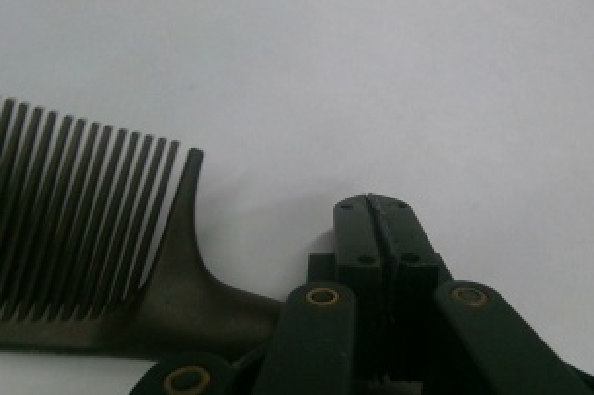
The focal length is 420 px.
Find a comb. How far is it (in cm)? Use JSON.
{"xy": [59, 267], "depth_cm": 8.3}
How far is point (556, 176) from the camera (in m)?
0.13
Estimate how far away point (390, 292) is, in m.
0.08
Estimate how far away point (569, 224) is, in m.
0.13
